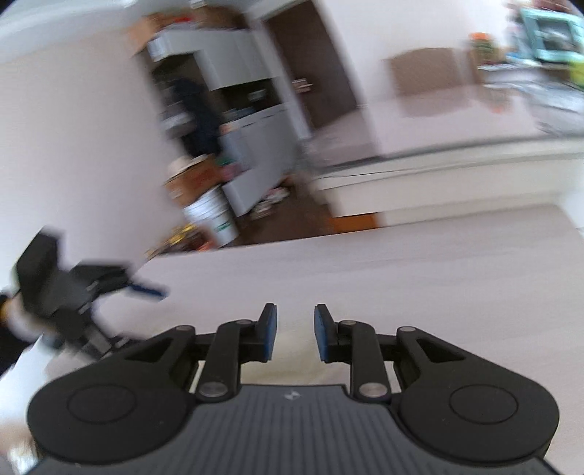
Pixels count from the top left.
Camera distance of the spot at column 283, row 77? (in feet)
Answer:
approx. 9 ft
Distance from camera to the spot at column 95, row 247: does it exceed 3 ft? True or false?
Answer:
true
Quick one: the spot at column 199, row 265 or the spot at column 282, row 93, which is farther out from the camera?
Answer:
the spot at column 282, row 93
